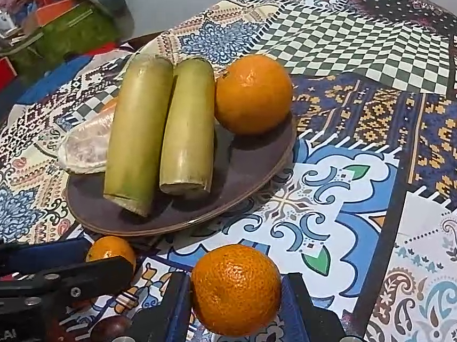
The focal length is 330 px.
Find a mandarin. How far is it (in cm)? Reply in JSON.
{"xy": [236, 290], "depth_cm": 11.4}
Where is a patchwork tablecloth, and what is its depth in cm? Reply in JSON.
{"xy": [456, 277], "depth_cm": 14.9}
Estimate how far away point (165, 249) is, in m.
0.207
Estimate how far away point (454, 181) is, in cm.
19.6
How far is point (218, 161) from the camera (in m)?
0.254
